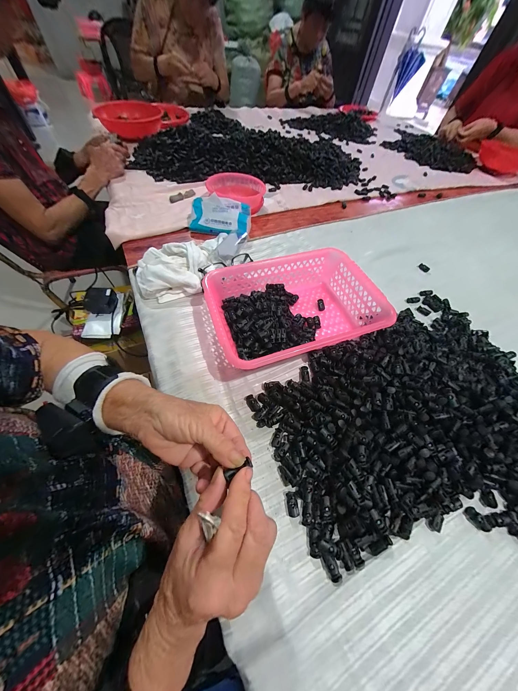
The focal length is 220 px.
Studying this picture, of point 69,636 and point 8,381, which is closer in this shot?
point 69,636

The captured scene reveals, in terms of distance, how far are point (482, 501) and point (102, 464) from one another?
0.48 metres

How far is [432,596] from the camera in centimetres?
24.6

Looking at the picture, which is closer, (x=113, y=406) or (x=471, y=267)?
(x=113, y=406)

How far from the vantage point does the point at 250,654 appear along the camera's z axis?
21.3 cm

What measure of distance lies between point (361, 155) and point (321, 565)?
4.865ft

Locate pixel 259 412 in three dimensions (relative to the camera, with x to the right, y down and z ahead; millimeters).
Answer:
(1, 104, 342)

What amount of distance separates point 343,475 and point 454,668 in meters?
0.18

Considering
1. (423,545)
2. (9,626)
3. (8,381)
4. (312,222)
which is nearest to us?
(9,626)

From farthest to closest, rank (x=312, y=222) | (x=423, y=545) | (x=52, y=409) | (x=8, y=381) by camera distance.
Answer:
(x=312, y=222), (x=423, y=545), (x=52, y=409), (x=8, y=381)

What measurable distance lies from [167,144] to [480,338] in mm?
1132

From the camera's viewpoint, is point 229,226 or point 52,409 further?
point 229,226

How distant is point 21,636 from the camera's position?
140 millimetres

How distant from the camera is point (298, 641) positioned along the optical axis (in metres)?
0.22

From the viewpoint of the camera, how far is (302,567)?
25.6cm

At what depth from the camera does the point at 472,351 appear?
1.312ft

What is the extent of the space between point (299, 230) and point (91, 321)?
0.69 meters

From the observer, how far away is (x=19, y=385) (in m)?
0.22

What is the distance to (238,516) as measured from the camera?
16.7 cm

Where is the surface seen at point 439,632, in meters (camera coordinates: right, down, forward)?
(0.190, 0.301, 0.230)

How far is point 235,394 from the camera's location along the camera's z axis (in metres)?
0.36

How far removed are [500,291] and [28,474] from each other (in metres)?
0.90

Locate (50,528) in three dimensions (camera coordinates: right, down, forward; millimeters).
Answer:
(-160, 140, 168)
